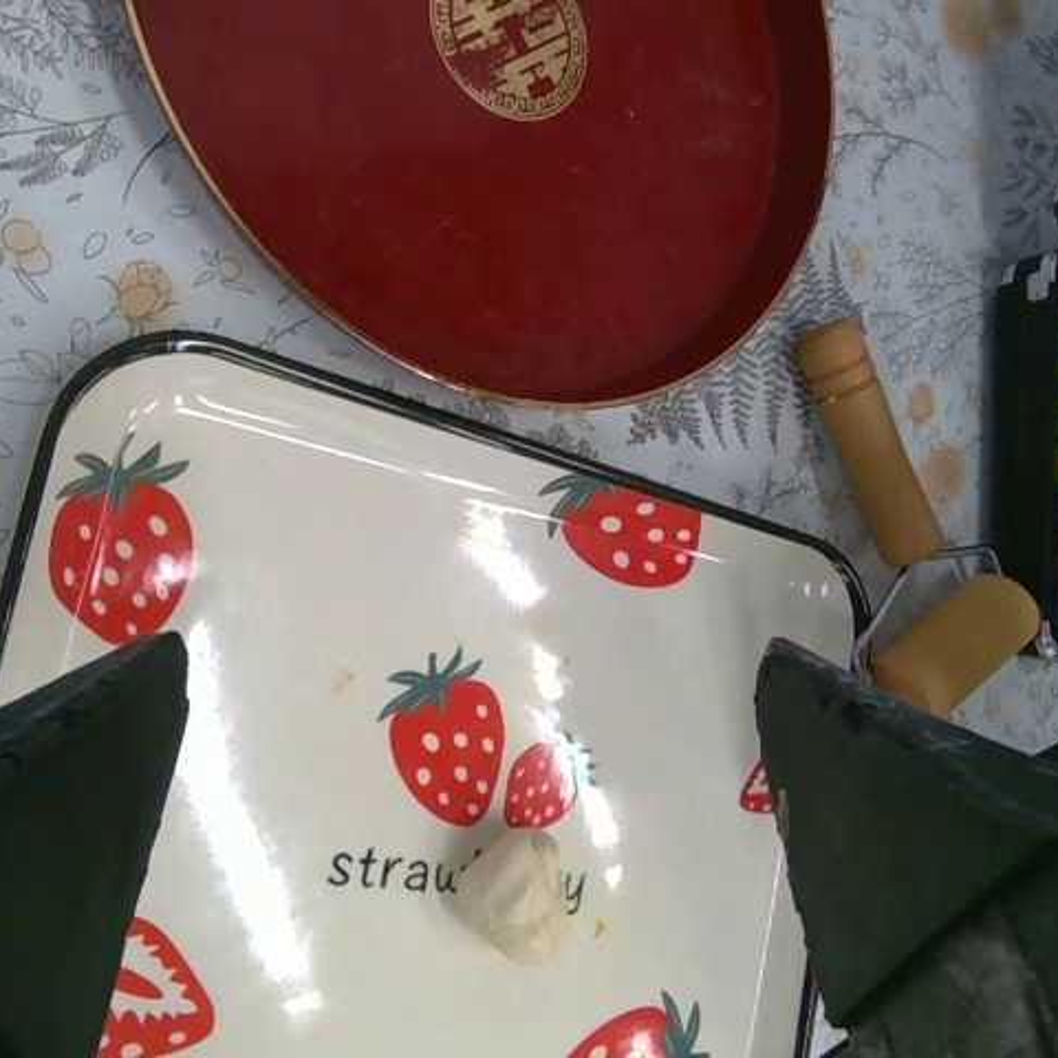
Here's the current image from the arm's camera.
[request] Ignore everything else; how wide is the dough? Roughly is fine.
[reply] 41 millimeters
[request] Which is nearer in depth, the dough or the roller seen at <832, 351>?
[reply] the dough
